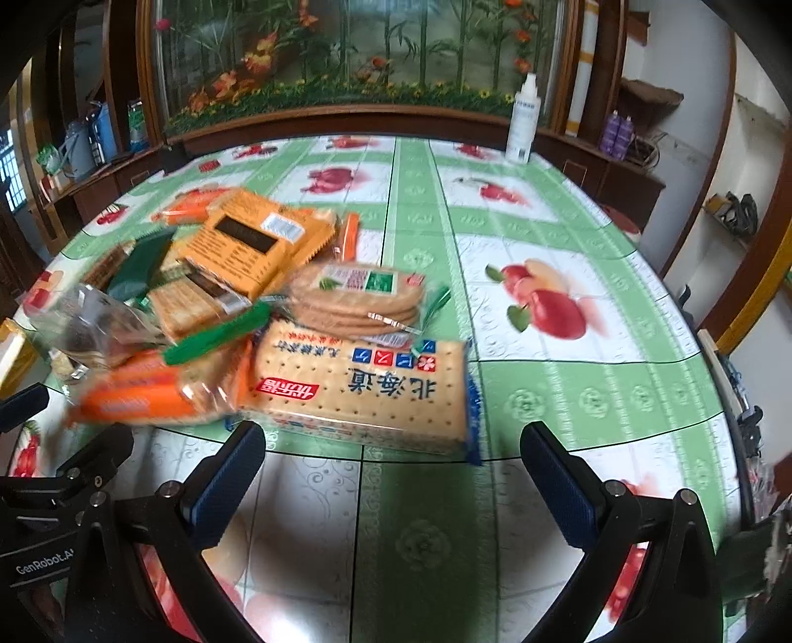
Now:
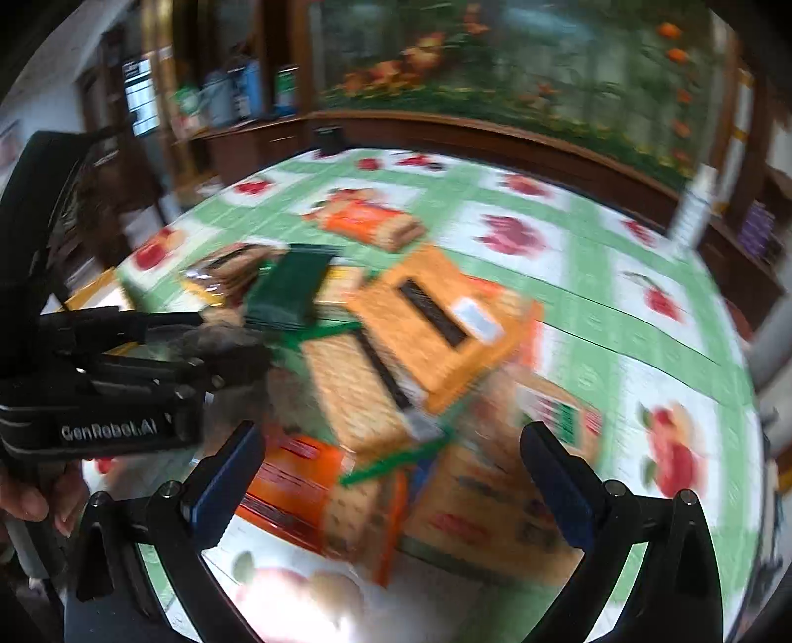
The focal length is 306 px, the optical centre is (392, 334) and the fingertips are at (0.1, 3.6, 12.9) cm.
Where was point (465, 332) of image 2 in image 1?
[272, 237]
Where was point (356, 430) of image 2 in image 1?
[177, 318]
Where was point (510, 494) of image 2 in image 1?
[335, 350]
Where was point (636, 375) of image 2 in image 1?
[478, 247]
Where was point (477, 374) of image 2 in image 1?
[291, 267]
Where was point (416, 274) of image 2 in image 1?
[230, 212]
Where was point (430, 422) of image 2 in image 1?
[240, 298]
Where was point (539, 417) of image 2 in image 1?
[352, 283]
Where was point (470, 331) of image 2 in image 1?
[278, 236]
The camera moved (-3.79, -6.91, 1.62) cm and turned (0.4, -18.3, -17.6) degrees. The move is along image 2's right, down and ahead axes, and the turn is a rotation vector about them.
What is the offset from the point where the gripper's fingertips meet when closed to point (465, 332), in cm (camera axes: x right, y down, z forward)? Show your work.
Same point in image 1: (272, 237)
Lens distortion: too large to triangulate
Depth ≈ 17.4 cm
Right of the camera = (x - centre x) · depth / focal length = (465 - 392) · 17.4 / 306 = 4.2 cm
Down from the camera = (y - centre y) · depth / focal length = (332 - 334) · 17.4 / 306 = -0.1 cm
From the fingertips = (right, down, depth) - fingertips = (4.2, -0.1, 17.4) - (0.1, 3.6, 12.9) = (4.1, -3.7, 4.5) cm
Is that point where the fingertips would close? no
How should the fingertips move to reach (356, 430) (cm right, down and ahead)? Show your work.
Same point in image 1: (177, 318)
Lens distortion: too large to triangulate
Depth ≈ 13.0 cm
Right of the camera ≈ -1.6 cm
Down from the camera ≈ 4.3 cm
From the fingertips = (right, down, depth) - fingertips = (-1.6, 4.3, 13.0) - (0.1, 3.6, 12.9) = (-1.7, 0.7, 0.1) cm
Is that point where the fingertips would close? yes
